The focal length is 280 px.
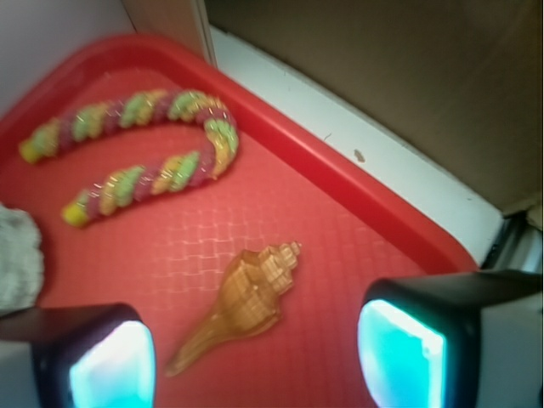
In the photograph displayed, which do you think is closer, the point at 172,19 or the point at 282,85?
the point at 172,19

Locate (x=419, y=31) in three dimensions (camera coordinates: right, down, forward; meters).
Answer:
(0.073, -0.080, 0.119)

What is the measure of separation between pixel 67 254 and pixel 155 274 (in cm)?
5.2

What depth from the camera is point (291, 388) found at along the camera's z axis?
0.130 metres

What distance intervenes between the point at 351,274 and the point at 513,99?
4.33 inches

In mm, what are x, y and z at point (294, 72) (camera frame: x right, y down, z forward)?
(24, -92, 187)

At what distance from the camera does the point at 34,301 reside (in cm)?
14.0

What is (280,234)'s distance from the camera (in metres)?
0.151

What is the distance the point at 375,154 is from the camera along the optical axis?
172 millimetres

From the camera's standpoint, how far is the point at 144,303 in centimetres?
14.1

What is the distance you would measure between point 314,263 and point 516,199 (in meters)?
0.122

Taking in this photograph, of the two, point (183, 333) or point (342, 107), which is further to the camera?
point (342, 107)

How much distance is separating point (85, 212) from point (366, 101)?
0.175 metres

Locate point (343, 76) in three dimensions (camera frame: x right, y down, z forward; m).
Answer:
(0.052, -0.080, 0.168)

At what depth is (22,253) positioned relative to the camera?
0.138m

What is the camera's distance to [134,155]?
0.165 m

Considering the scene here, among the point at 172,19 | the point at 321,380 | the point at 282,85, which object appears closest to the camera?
the point at 321,380

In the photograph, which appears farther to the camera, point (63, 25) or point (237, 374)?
point (63, 25)

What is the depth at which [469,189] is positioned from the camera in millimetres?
165

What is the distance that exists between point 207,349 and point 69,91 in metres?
0.181

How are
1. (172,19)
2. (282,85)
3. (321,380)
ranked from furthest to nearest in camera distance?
(282,85) > (172,19) > (321,380)

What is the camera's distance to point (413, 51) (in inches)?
5.05

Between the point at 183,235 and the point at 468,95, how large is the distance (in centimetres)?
15.9
